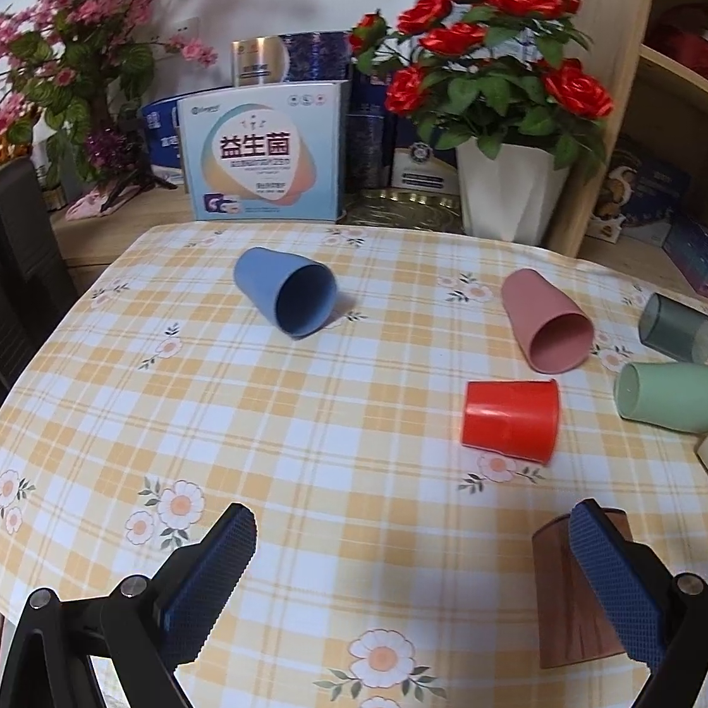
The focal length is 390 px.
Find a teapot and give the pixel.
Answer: I don't see a teapot.
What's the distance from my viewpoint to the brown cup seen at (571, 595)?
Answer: Approximately 20.4 centimeters
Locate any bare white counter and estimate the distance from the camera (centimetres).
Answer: This photo doesn't show any bare white counter.
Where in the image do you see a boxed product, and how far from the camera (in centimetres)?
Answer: (265, 156), 48.6 centimeters
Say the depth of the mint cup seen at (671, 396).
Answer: Approximately 29.0 centimeters
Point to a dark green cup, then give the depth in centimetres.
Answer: (677, 327), 37.0 centimeters
